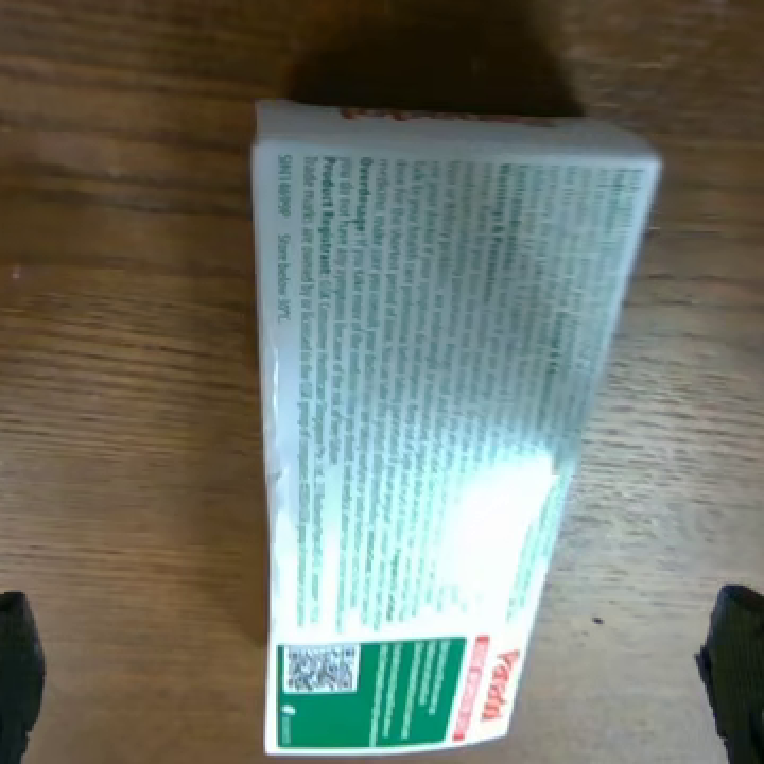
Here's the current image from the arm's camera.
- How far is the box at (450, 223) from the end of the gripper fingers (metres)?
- roughly 0.055 metres
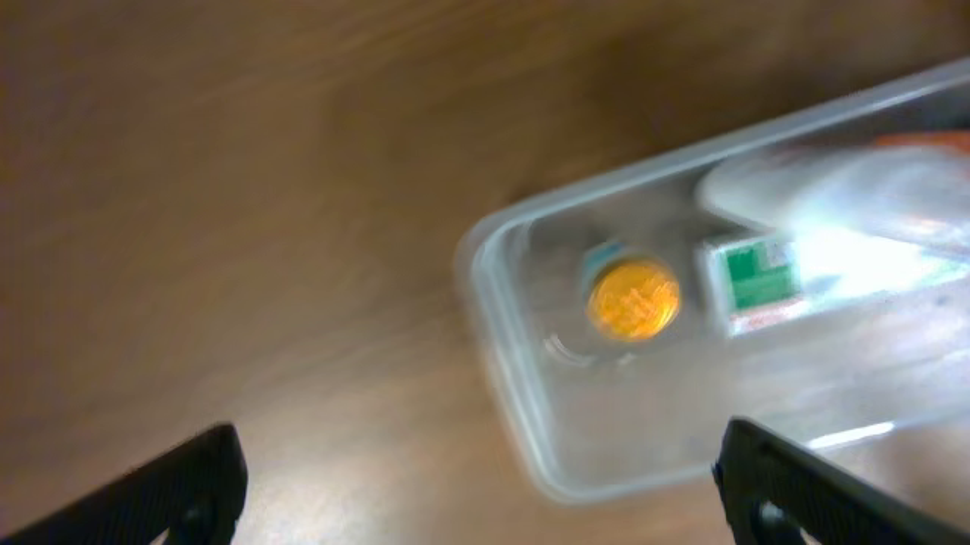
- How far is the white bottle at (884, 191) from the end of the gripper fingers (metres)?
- roughly 0.156 metres
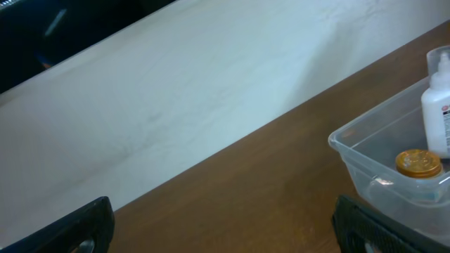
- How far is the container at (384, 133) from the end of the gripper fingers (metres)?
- roughly 0.313 metres
